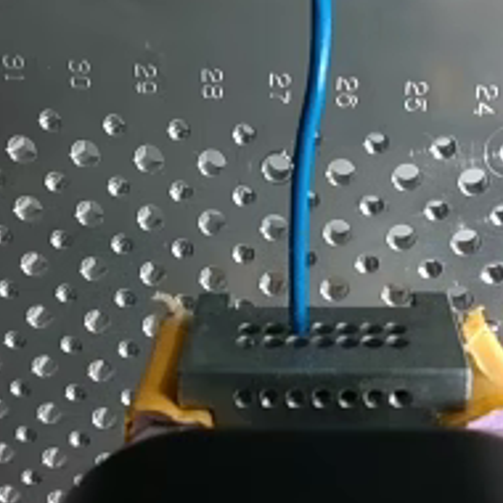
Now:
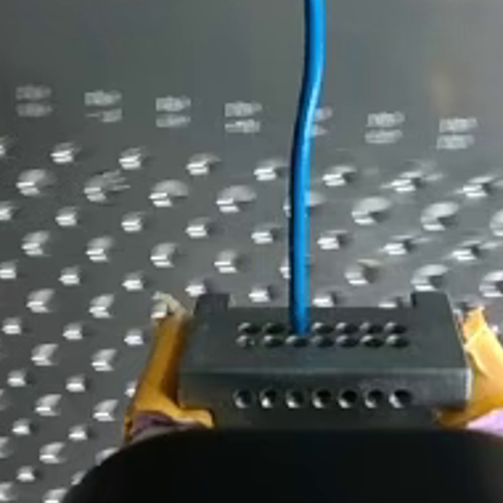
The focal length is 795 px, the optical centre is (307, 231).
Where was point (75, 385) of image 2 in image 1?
hidden
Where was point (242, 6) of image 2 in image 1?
out of view
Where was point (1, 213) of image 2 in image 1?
[174, 191]
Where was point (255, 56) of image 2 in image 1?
[437, 35]
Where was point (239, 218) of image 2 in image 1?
[407, 194]
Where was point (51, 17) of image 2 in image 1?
out of view
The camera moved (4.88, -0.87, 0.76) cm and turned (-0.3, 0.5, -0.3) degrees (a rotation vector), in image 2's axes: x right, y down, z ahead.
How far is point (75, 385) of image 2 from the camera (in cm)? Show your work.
Match in image 1: hidden, so can't triangulate
Depth: about 26.9 cm
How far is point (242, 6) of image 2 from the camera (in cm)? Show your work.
Match in image 1: out of view, so can't triangulate
Depth: about 21.1 cm
